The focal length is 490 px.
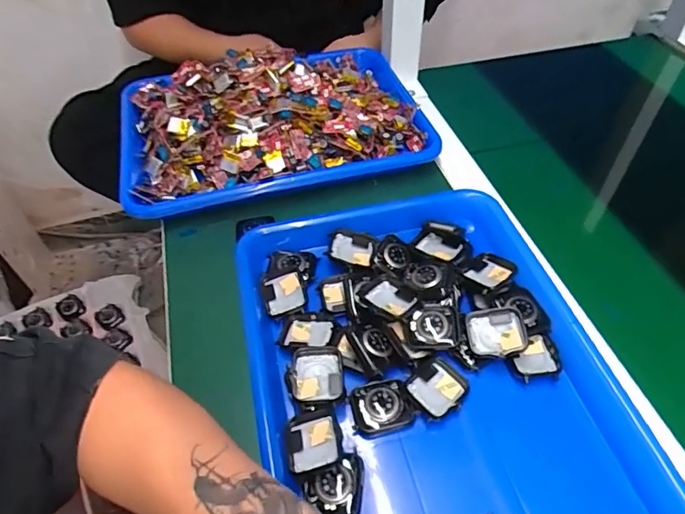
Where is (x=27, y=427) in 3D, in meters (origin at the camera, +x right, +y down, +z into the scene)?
(-0.188, 0.102, 0.294)

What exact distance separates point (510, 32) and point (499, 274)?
45.07 inches

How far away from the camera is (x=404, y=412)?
1.145 ft

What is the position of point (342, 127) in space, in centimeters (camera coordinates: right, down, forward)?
(0.0, -13.6, 51.5)

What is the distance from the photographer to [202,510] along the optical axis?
24.8cm

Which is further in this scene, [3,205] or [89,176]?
[3,205]

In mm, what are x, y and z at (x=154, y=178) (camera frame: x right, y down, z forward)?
(-198, -82, 517)

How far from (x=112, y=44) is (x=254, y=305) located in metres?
0.999

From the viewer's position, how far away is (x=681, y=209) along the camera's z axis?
1.408 meters

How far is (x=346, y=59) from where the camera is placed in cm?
63.9

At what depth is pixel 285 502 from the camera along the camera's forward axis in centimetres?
25.0

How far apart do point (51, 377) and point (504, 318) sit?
32.2 centimetres

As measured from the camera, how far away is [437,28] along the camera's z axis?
4.012 ft

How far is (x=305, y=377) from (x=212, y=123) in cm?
29.6

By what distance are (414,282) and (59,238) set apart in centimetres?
130.0

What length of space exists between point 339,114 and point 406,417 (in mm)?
314

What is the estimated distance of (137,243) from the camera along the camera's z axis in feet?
4.763

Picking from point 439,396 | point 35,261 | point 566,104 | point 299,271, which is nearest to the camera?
point 439,396

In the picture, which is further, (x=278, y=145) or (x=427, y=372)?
(x=278, y=145)

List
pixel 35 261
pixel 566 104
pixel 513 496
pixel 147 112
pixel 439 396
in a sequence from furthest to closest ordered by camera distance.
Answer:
pixel 35 261 → pixel 566 104 → pixel 147 112 → pixel 439 396 → pixel 513 496

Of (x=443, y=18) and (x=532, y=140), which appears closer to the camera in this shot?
(x=532, y=140)

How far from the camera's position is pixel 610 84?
757 millimetres

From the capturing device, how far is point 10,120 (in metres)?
1.037
